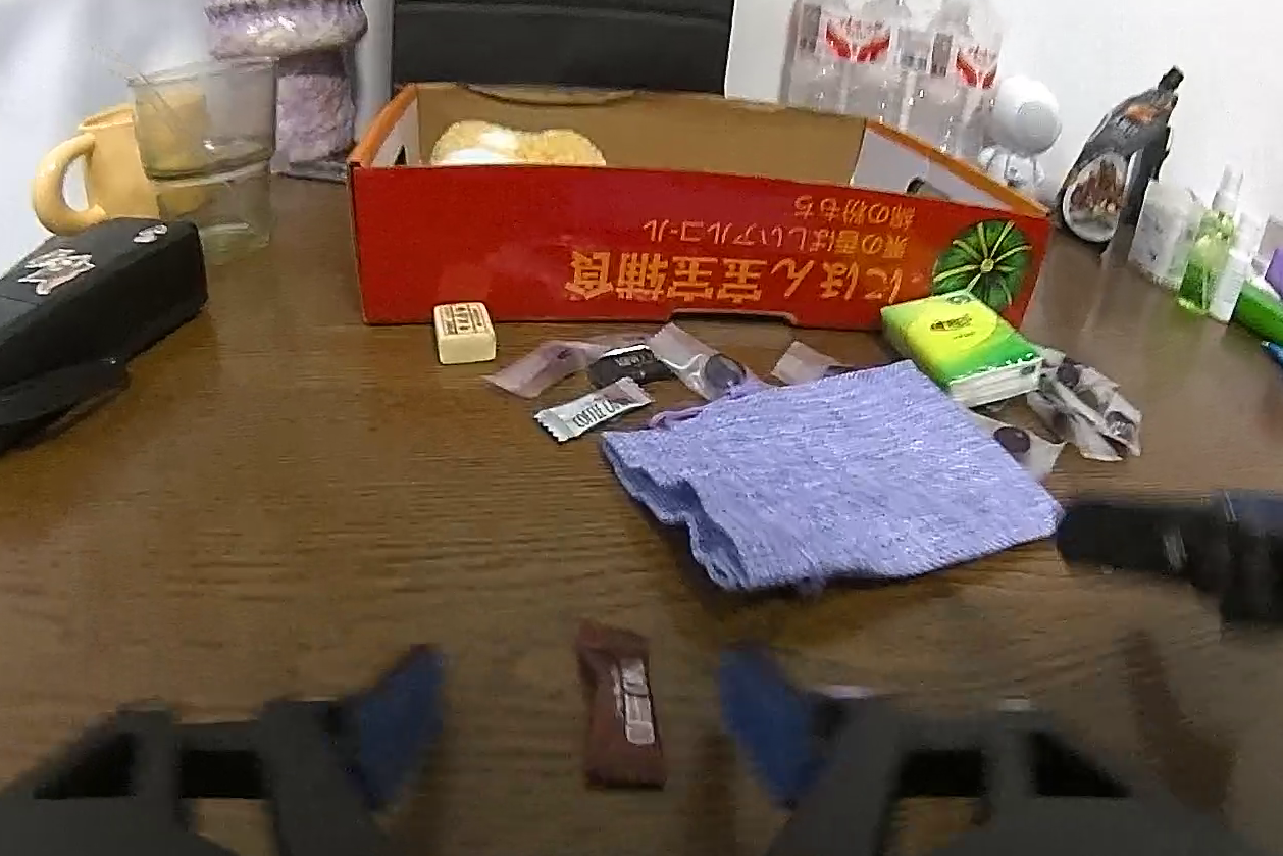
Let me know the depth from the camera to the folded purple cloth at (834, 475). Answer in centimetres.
Looks like 22.6 cm.
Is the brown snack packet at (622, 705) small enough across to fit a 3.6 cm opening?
yep
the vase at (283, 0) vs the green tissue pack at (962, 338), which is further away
The vase is further.
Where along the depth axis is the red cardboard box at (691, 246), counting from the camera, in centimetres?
Looks like 29.9 cm.
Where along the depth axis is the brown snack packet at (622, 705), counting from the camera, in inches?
Roughly 6.4 in from the viewpoint.
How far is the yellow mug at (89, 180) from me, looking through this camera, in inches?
Estimated at 15.6 in.
